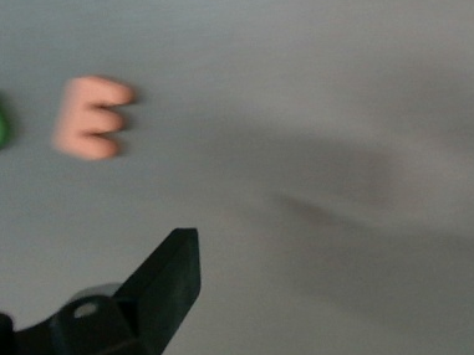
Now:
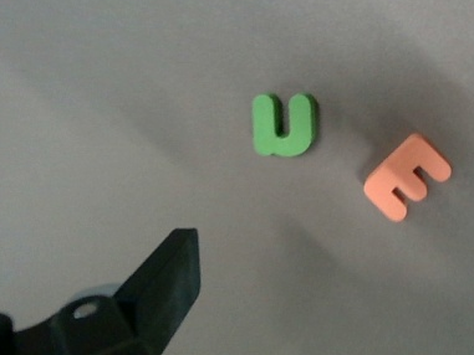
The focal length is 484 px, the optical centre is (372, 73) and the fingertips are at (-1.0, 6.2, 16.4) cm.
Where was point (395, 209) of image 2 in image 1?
[91, 149]
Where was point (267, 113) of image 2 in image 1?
out of view
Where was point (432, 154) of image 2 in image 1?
[99, 85]
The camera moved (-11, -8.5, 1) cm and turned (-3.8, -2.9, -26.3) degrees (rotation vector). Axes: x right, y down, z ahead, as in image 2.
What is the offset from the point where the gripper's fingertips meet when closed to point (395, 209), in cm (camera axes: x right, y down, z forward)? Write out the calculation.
In image 1: (91, 149)
Lens distortion: small
With the camera's turn undone = (91, 149) rotated by (3.8, 2.9, 26.3) degrees = (125, -7)
Parallax in x = 125 − 395 = -270 px
Pixels from centre = 125 − 372 = -247 px
Depth = (focal length × move right − pixels from centre × move ahead) / parallax = (484 × (-11) − (-247) × 1) / (-270) = (-5324 − (-247)) / (-270) = -5077 / (-270) = 18.8 cm
Right of the camera = (x − centre x) × depth / focal length = (395 − 372) × 18.8 / 484 = 0.9 cm
Down from the camera = (y − centre y) × depth / focal length = (209 − 73) × 18.8 / 484 = 5.3 cm
From the fingertips = (right, down, depth) − fingertips = (0.9, 5.3, 18.8) − (-1.0, 6.2, 16.4) = (1.9, -0.9, 2.4) cm
Between the fingers? no
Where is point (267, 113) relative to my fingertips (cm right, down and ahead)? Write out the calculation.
In image 1: out of view, so can't triangulate
Depth ≈ 18.7 cm
Right of the camera = (x − centre x) × depth / focal length = (267 − 372) × 18.7 / 484 = -4.1 cm
Down from the camera = (y − centre y) × depth / focal length = (113 − 73) × 18.7 / 484 = 1.5 cm
From the fingertips = (right, down, depth) − fingertips = (-4.1, 1.5, 18.7) − (-1.0, 6.2, 16.4) = (-3.1, -4.7, 2.3) cm
Between the fingers? no
